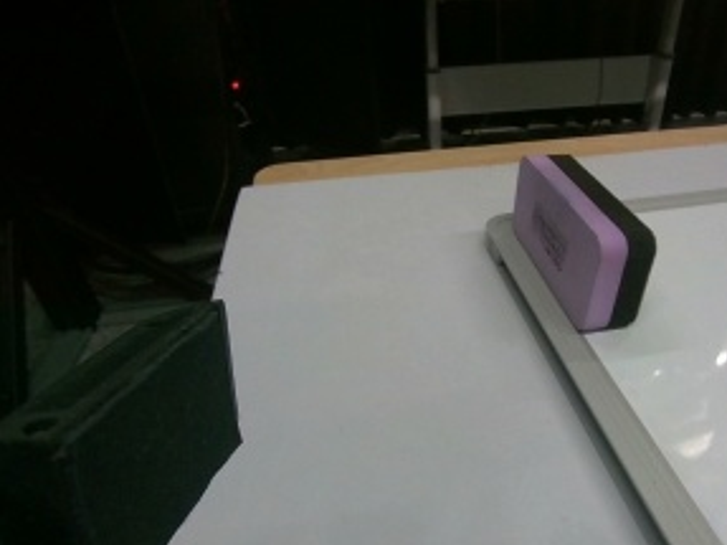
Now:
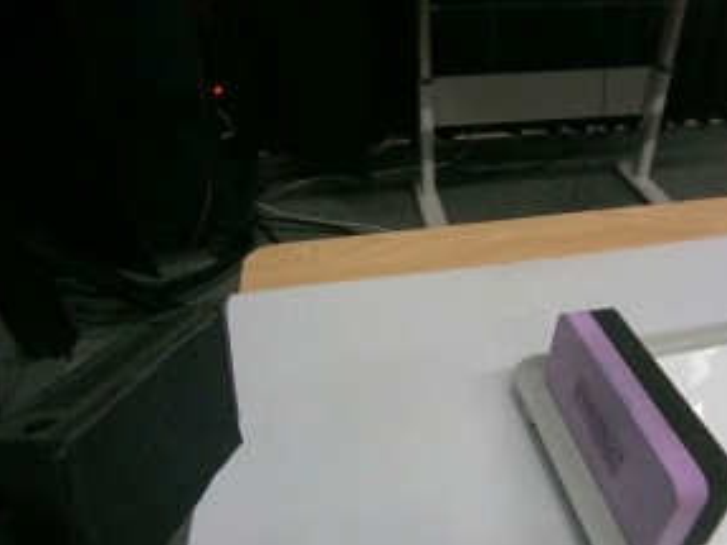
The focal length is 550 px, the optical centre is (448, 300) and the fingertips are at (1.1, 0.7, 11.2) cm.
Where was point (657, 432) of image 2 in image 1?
[590, 213]
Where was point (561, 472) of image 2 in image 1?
[526, 294]
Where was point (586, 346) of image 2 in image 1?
[539, 170]
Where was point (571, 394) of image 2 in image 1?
[529, 221]
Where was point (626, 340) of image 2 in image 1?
[575, 170]
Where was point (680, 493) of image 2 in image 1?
[603, 245]
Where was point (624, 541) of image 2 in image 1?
[567, 318]
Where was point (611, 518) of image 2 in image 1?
[558, 308]
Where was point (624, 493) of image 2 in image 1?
[566, 278]
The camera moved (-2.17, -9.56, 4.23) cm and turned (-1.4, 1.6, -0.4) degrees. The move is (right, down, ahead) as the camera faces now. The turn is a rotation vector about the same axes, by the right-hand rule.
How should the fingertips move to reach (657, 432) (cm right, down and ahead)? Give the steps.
In image 1: (590, 213)
Lens distortion: small
Without the rotation = (590, 213) rotated by (1.4, -1.6, 0.4) degrees = (575, 201)
Parallax in y = 201 - 432 = -231 px
Pixels from centre = 201 - 300 = -99 px
Depth = (focal length * move down - pixels from centre * move ahead) / parallax = (550 * (-9.56) - (-99) * 4.23) / (-231) = (-5258 - (-418.77)) / (-231) = -4839.23 / (-231) = 20.9 cm
Right of the camera = (x - centre x) * depth / focal length = (657 - 448) * 20.9 / 550 = 7.9 cm
Down from the camera = (y - centre y) * depth / focal length = (432 - 300) * 20.9 / 550 = 5.0 cm
Offset = (right, down, depth) - fingertips = (7.9, 5.0, 20.9) - (1.1, 0.7, 11.2) = (6.8, 4.3, 9.7) cm
If I closed now, would that point be between the fingertips? no
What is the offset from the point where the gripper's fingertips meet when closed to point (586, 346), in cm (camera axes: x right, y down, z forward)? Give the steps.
In image 1: (539, 170)
Lens distortion: small
Without the rotation = (539, 170) rotated by (1.4, -1.6, 0.4) degrees = (525, 157)
Parallax in y = 157 - 346 = -189 px
Pixels from centre = 157 - 300 = -143 px
Depth = (focal length * move down - pixels from centre * move ahead) / parallax = (550 * (-9.56) - (-143) * 4.23) / (-189) = (-5258 - (-604.89)) / (-189) = -4653.11 / (-189) = 24.6 cm
Right of the camera = (x - centre x) * depth / focal length = (586 - 448) * 24.6 / 550 = 6.2 cm
Down from the camera = (y - centre y) * depth / focal length = (346 - 300) * 24.6 / 550 = 2.1 cm
Offset = (right, down, depth) - fingertips = (6.2, 2.1, 24.6) - (1.1, 0.7, 11.2) = (5.1, 1.4, 13.4) cm
If I closed now, would that point be between the fingertips? no
